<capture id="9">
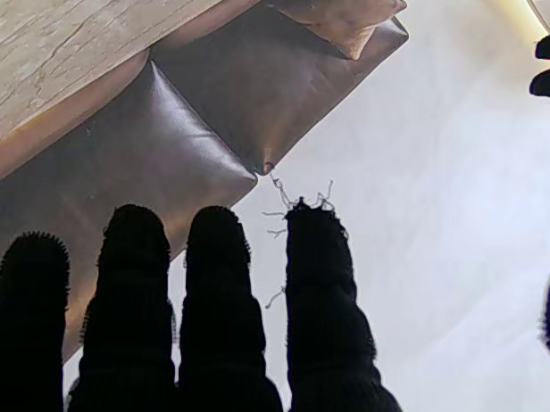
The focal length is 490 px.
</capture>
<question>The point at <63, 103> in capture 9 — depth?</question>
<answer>52.2 centimeters.</answer>
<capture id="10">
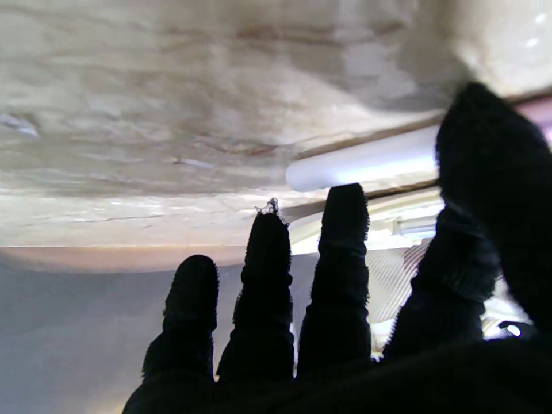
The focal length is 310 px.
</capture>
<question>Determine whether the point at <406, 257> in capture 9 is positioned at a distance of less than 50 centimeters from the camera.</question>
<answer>No.</answer>
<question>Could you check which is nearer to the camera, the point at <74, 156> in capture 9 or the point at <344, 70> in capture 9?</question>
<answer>The point at <74, 156> in capture 9.</answer>
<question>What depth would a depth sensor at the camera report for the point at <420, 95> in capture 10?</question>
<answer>7.3 centimeters.</answer>
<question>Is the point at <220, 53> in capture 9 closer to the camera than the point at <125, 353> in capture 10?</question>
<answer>No.</answer>
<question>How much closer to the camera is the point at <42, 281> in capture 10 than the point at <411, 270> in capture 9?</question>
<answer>30.5 centimeters.</answer>
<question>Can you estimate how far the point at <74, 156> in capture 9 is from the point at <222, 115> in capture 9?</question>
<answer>19.6 centimeters.</answer>
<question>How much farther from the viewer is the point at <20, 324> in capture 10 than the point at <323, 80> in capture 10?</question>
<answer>28.7 centimeters.</answer>
